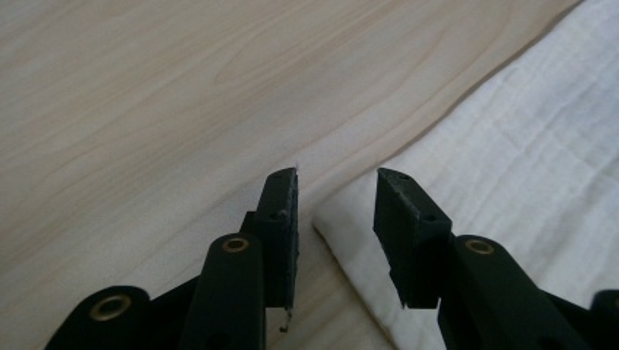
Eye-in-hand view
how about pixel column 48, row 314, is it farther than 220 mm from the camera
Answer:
no
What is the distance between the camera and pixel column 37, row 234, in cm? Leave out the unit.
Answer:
12.0
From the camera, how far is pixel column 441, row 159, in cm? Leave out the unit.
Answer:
13.5
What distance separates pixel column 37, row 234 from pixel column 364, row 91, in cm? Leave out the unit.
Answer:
14.6
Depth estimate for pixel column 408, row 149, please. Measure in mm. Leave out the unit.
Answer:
136
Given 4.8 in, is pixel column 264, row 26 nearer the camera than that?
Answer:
no
